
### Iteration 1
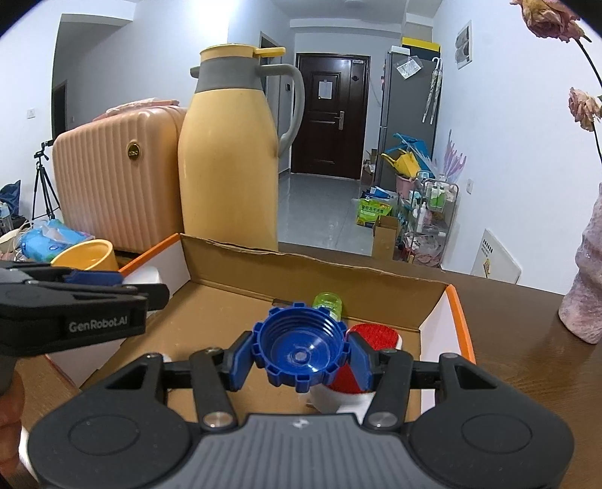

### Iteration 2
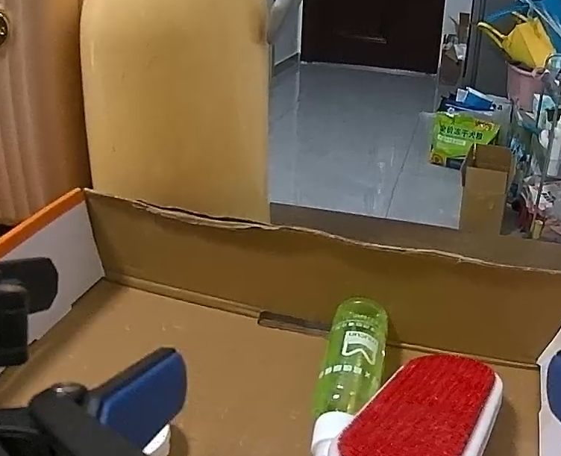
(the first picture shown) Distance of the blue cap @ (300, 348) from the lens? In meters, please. About 0.142 metres.
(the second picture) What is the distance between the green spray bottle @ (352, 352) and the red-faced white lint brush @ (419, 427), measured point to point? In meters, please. They're about 0.074 metres apart.
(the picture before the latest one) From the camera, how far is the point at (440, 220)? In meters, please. About 1.701 metres from the camera.
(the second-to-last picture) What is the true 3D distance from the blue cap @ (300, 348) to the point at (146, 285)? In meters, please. approx 0.106 metres
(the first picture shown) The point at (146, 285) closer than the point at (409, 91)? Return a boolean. true
